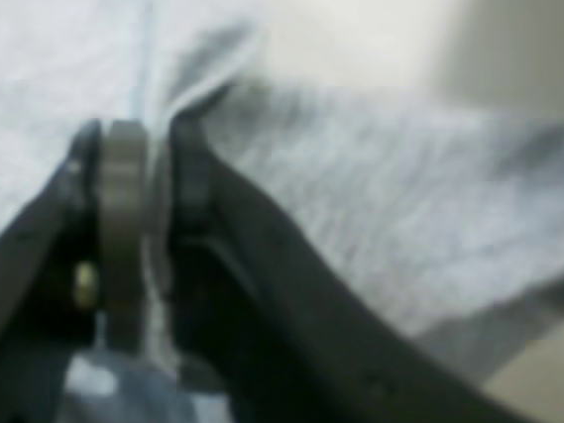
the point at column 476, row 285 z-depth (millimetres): 140
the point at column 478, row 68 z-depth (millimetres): 154
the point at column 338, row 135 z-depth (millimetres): 139
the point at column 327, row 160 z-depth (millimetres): 139
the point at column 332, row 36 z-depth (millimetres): 149
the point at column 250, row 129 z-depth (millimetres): 136
